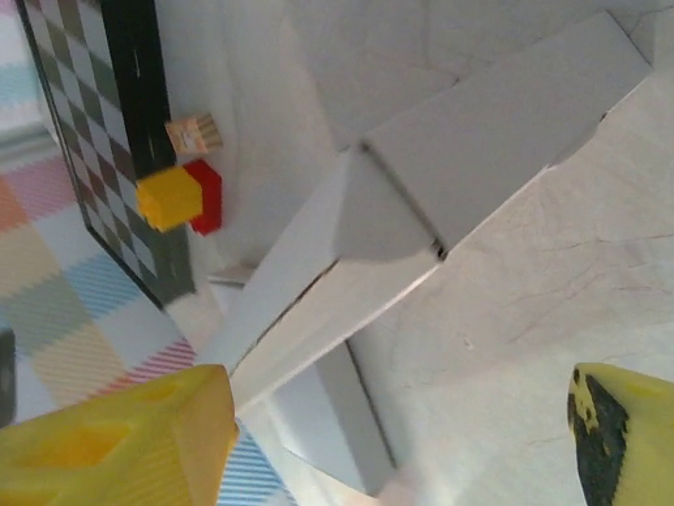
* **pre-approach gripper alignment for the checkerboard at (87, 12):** 9.0 inches to the left / 1.1 inches up.
